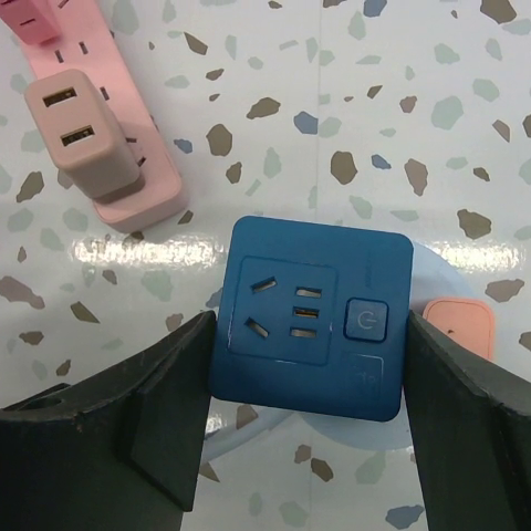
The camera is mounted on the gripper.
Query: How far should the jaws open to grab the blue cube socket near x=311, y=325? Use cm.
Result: My estimate is 5.7 cm.
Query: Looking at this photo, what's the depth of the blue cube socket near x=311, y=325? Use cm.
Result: That's 13.3 cm.
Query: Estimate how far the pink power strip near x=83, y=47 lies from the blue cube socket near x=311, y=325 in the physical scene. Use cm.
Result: approx 19.7 cm
